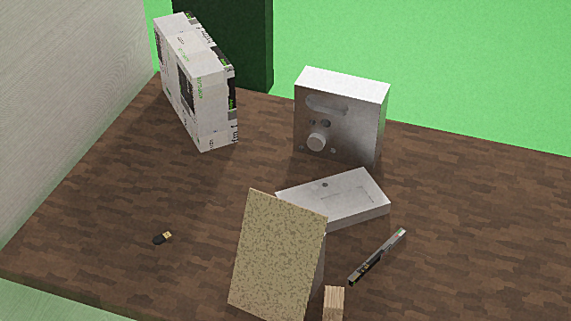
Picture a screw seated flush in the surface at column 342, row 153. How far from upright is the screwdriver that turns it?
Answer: 90 degrees
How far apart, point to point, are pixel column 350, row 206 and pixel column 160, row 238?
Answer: 0.33 m
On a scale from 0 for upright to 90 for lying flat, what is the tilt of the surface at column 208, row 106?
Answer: 0 degrees
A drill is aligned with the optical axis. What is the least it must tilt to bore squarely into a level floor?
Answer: 48 degrees
